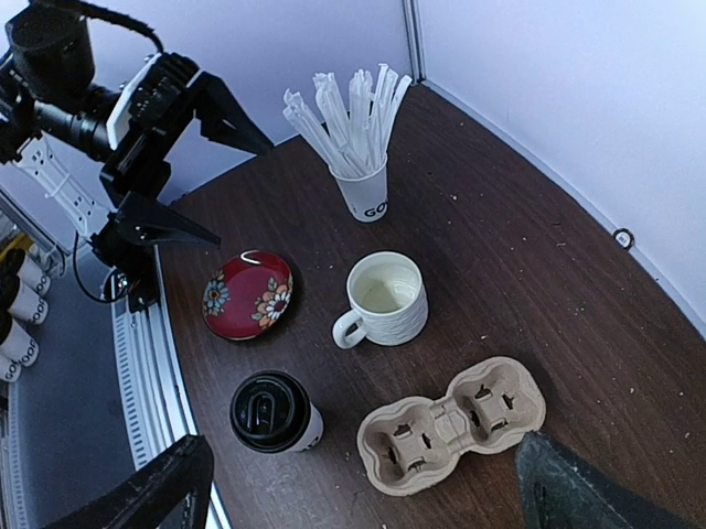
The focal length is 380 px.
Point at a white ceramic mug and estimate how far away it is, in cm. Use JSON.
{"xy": [393, 322], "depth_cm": 43.7}
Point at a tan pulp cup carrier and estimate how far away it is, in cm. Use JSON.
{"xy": [413, 441], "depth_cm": 41.3}
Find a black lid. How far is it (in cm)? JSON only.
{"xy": [270, 408], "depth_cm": 35.0}
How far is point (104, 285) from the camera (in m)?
0.653
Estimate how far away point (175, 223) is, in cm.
23.8
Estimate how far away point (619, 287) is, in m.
0.465
